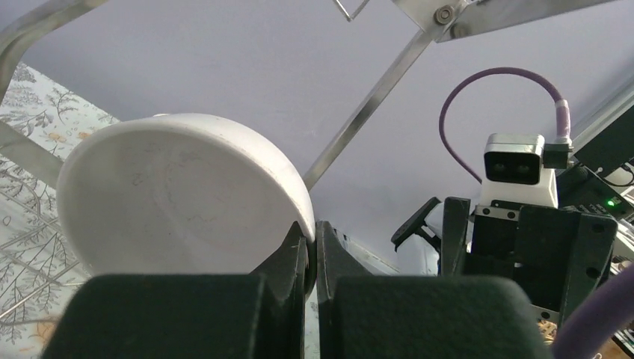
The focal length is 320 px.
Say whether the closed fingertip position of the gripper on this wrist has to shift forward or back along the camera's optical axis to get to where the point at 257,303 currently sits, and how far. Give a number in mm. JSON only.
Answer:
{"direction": "back", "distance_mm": 116}

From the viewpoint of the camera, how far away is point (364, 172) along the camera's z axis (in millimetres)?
668

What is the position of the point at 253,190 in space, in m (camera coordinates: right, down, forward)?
(-0.032, 0.004, 0.159)

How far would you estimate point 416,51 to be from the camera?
0.231 m

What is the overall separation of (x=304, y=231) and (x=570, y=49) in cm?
70.6

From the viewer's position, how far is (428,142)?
64.8cm

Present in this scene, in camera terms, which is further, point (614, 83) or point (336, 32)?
point (614, 83)

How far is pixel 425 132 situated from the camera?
0.637 meters

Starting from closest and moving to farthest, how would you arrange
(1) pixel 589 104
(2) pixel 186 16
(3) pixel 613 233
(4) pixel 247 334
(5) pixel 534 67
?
(4) pixel 247 334 < (3) pixel 613 233 < (2) pixel 186 16 < (5) pixel 534 67 < (1) pixel 589 104

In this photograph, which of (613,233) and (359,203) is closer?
(613,233)

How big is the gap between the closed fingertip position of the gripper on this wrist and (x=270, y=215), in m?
0.025

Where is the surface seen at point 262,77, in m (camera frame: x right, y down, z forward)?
(-0.098, -0.184, 0.559)

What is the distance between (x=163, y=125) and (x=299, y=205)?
0.055m

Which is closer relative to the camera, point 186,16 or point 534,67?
point 186,16

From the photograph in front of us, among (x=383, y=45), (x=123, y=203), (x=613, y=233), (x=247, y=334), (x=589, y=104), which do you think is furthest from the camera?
(x=589, y=104)

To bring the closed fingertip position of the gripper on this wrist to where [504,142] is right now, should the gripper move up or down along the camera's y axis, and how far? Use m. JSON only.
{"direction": "up", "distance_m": 0.053}

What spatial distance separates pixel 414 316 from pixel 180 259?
0.163m

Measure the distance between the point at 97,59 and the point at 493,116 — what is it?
71.8 centimetres

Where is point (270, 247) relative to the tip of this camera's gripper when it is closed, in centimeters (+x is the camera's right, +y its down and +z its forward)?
(-2.3, 1.5, 1.9)

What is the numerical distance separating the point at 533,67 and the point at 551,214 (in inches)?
18.25

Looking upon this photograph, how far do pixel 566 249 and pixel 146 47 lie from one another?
2.005 feet

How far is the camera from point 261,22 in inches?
20.42

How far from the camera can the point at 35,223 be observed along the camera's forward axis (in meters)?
0.299

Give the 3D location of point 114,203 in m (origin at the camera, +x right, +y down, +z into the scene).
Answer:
(-0.095, 0.009, 0.148)

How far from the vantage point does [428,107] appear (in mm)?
612

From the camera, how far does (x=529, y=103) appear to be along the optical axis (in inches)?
24.55

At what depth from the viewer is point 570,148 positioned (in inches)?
9.87
